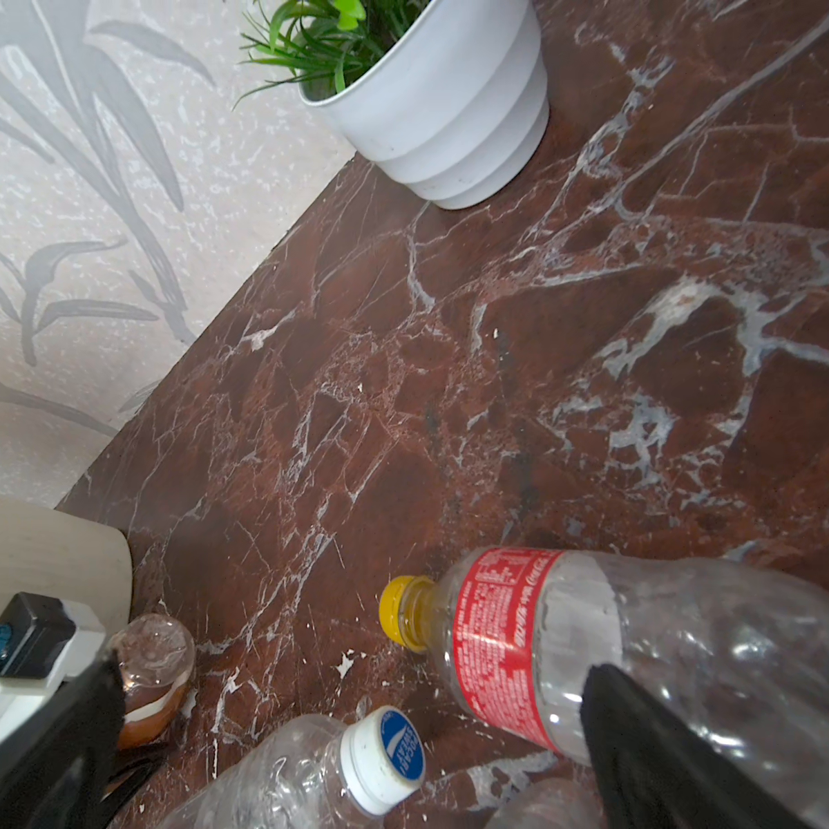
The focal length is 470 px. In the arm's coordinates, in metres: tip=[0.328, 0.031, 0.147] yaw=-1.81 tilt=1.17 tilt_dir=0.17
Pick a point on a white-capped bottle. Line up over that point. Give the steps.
White-capped bottle: pixel (328, 772)
Spot straight below the gripper: (519, 693)
Gap right in the image ≈ -0.093 m
Gap up in the image ≈ -0.024 m
Image right, in the arm's axes = (cos(yaw), sin(yaw)) = (cos(-1.81), sin(-1.81)) = (-0.237, -0.972)
Image up, in the arm's axes = (-sin(yaw), cos(yaw)) = (0.972, -0.237)
Move = gap right · image right + gap up · image up = -0.093 · (-0.237, -0.972) + (-0.024) · (0.972, -0.237) = (-0.001, 0.096) m
Goal = tip + move = (0.328, 0.031) + (-0.001, 0.096) = (0.327, 0.127) m
Length of the move = √((-0.001)² + 0.096²) = 0.096 m
Lined up already (within 0.02 m)? 0.096 ≥ 0.02, so no
